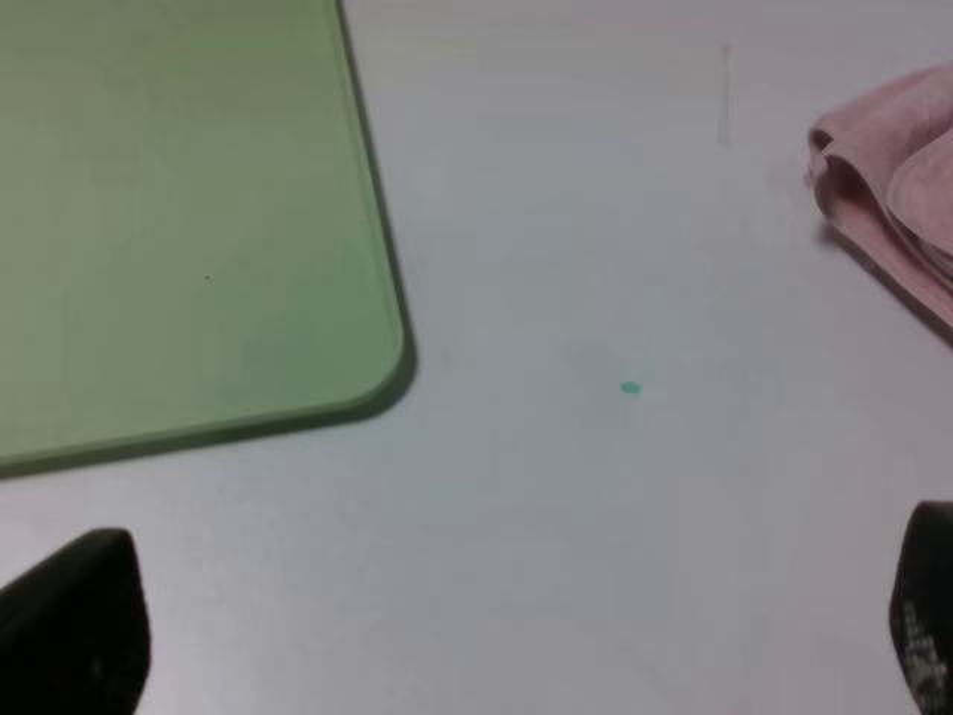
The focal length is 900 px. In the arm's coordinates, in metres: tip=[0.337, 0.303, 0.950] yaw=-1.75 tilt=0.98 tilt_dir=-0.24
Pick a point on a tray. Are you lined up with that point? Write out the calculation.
Tray: at (180, 224)
Spot straight below the gripper: below the picture
Gap right in the picture: about -0.129 m
Gap up in the picture: about 0.259 m
Picture right, in the arm's axes = (cos(yaw), sin(yaw)) = (cos(-1.75), sin(-1.75)) = (-0.178, -0.984)
Picture up, in the arm's axes = (-sin(yaw), cos(yaw)) = (0.984, -0.178)
Move = gap right * picture right + gap up * picture up = -0.129 * (-0.178, -0.984) + 0.259 * (0.984, -0.178) = (0.278, 0.081) m
Goal = tip + move = (0.337, 0.303) + (0.278, 0.081) = (0.615, 0.384) m
Length of the move = sqrt(0.278^2 + 0.081^2) = 0.290 m
Lined up (within 0.02 m)? 0.290 >= 0.02, so no
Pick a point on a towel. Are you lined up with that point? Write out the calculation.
Towel: at (894, 195)
Spot straight below the gripper: below the picture
Gap right in the picture: about 0.205 m
Gap up in the picture: about 0.249 m
Picture right, in the arm's axes = (cos(yaw), sin(yaw)) = (cos(-1.75), sin(-1.75)) = (-0.178, -0.984)
Picture up, in the arm's axes = (-sin(yaw), cos(yaw)) = (0.984, -0.178)
Move = gap right * picture right + gap up * picture up = 0.205 * (-0.178, -0.984) + 0.249 * (0.984, -0.178) = (0.209, -0.246) m
Goal = tip + move = (0.337, 0.303) + (0.209, -0.246) = (0.546, 0.057) m
Length of the move = sqrt(0.209^2 + (-0.246)^2) = 0.323 m
Lined up (within 0.02 m)? 0.323 >= 0.02, so no
